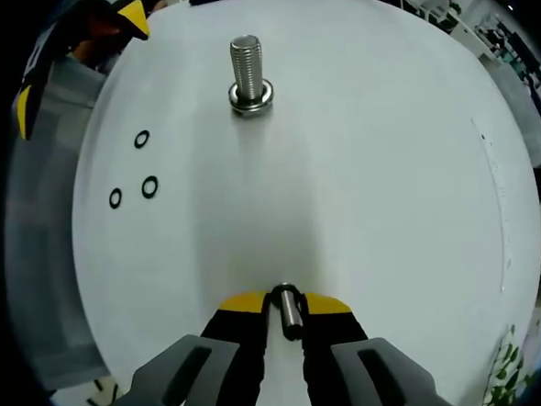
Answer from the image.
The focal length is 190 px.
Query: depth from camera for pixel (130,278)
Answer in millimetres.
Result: 125 millimetres
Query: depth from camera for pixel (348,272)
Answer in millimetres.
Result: 125 millimetres
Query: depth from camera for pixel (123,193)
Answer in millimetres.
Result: 139 millimetres
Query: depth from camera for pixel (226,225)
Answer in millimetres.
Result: 132 millimetres
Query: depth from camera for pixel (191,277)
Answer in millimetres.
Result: 125 millimetres
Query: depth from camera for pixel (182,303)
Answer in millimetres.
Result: 122 millimetres
